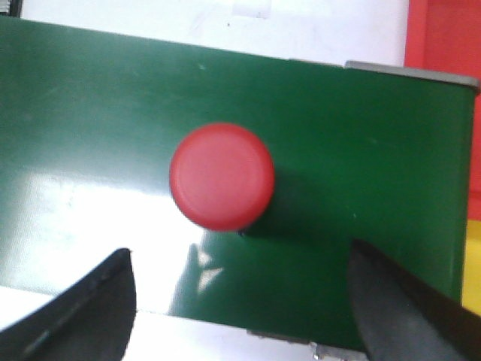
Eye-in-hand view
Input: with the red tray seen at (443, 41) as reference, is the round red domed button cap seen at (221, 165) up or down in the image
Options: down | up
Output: down
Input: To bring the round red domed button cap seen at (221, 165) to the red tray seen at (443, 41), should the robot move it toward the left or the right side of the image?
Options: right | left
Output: right
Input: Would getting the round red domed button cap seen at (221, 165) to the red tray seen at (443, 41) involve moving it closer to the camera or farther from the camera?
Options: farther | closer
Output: farther
